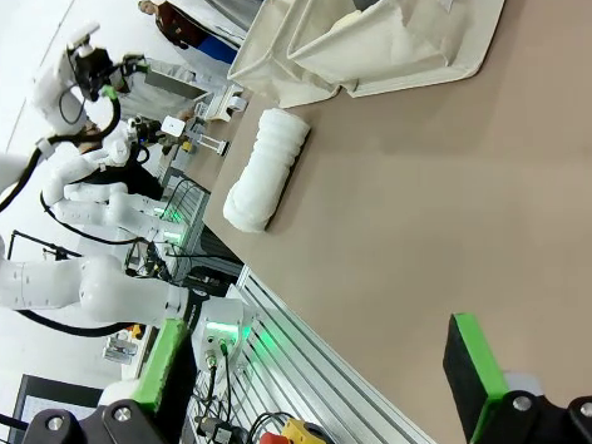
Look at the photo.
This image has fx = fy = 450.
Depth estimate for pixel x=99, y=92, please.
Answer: The depth is 88.8 centimetres.
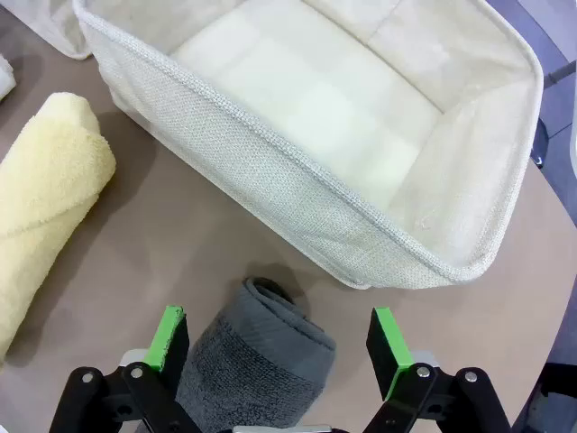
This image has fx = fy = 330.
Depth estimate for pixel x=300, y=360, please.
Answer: The depth is 15.7 centimetres.
